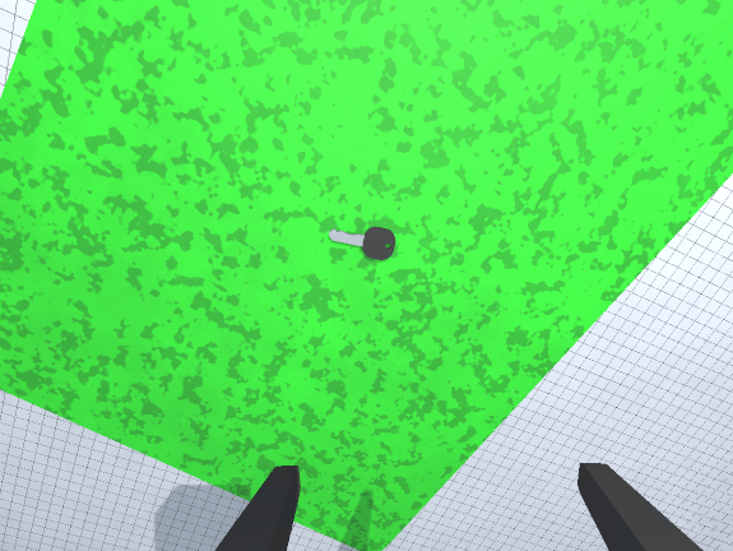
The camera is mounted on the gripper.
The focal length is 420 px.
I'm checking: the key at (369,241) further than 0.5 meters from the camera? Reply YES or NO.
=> NO
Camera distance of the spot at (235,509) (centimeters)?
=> Looks like 37.4 centimeters.
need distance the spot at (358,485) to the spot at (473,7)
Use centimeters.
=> About 36.8 centimeters apart.
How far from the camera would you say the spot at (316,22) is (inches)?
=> The spot at (316,22) sits about 9.6 inches away.
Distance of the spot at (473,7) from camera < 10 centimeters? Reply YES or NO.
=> NO
